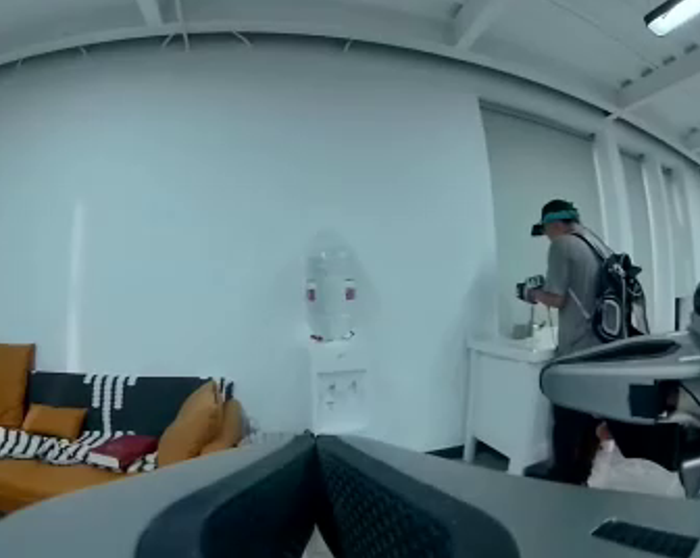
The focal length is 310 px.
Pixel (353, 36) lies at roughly 1.768 m from the camera.
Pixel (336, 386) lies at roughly 1.449 m from the camera.
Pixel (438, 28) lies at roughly 1.881 m from the camera.
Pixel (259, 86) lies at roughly 1.726 m from the camera.
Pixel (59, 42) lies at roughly 1.239 m from the camera.
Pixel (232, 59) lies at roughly 1.692 m from the camera.
